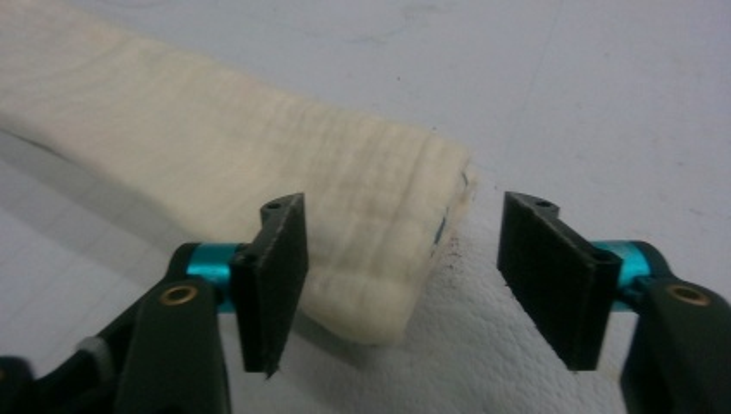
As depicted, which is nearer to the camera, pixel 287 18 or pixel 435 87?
pixel 435 87

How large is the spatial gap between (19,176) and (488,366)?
0.594 ft

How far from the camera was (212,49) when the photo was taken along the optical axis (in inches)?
7.56

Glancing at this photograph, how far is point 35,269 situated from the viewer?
12.1cm

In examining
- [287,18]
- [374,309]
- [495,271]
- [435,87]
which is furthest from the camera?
[287,18]

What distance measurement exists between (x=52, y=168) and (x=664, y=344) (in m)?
0.193

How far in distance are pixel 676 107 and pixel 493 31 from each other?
0.303 feet

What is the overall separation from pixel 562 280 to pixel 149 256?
12.2 centimetres

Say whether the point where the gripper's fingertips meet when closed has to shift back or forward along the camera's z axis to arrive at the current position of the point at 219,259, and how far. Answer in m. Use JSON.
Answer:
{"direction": "back", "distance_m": 0.039}

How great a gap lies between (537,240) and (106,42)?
189 millimetres

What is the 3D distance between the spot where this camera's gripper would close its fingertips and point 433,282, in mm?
22

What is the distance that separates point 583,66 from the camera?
0.183 m

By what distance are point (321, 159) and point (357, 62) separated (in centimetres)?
8.5

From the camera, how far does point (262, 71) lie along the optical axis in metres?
0.181

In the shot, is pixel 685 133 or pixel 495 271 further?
pixel 685 133

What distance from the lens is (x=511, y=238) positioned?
91 mm

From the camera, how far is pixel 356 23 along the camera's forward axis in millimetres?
206

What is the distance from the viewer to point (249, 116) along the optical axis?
137mm

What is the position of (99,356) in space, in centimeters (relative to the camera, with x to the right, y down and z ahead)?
(-4.3, 2.4, 6.0)

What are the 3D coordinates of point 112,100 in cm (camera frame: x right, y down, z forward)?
(-9.2, -3.8, 13.5)

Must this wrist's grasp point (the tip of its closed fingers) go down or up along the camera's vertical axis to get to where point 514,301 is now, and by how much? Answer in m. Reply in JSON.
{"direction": "down", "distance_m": 0.022}

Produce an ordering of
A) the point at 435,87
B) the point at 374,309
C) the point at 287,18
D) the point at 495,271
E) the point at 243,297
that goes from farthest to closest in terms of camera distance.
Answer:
1. the point at 287,18
2. the point at 435,87
3. the point at 495,271
4. the point at 374,309
5. the point at 243,297

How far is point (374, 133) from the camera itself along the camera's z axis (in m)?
0.124

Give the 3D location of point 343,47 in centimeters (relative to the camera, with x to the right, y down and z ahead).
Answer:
(-1.1, -8.2, 19.2)

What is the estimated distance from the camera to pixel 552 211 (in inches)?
3.27

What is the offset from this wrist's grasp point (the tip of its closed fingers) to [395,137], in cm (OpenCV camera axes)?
(0.1, -2.9, 0.9)

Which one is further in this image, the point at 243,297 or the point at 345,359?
the point at 345,359
